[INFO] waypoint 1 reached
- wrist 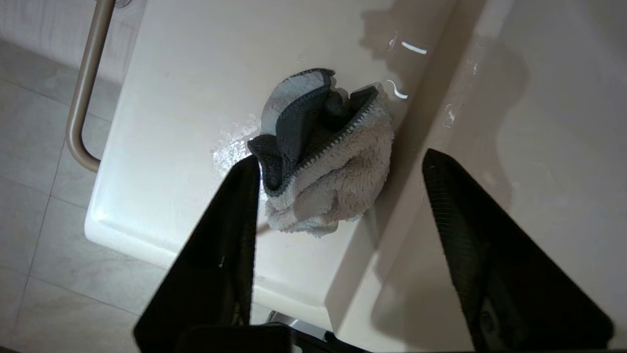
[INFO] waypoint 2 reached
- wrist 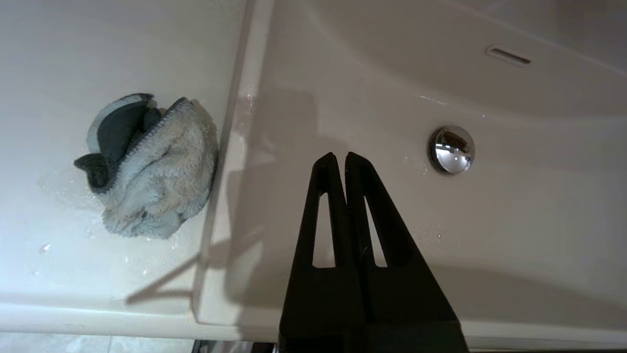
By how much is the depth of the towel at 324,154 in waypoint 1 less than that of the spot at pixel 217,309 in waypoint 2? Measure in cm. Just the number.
5.5
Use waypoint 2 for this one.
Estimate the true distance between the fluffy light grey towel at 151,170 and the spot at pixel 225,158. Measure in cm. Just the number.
5.2
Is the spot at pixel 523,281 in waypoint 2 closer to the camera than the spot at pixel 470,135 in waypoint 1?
no
